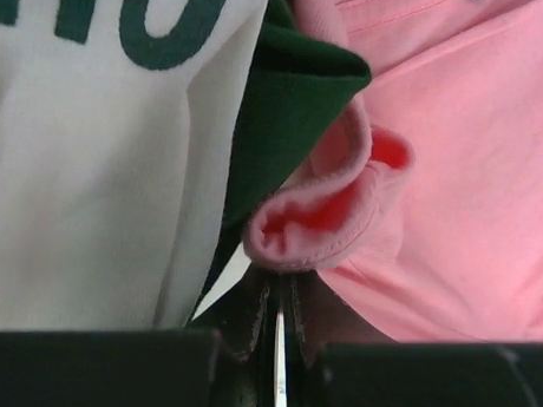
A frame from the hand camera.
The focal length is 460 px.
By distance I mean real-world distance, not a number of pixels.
Length of the straight line joining pixel (130, 186) and pixel (505, 20)?

145 millimeters

From this vantage point, how far off is pixel (403, 251)?

190 millimeters

Range to pixel (299, 34)?

86 millimeters

How far apart, point to point, are pixel (403, 251) and pixel (302, 21)?

106 millimeters

How far does pixel (165, 91) sit from pixel (299, 34)?

31 millimeters

whats closer to the camera pixel (165, 91) or pixel (302, 21)

pixel (165, 91)

What depth does the camera see pixel (131, 81) at?

66 millimeters

Is the camera more than 46 millimeters away from pixel (130, 186)? Write 1 for yes and 0 for no.

1

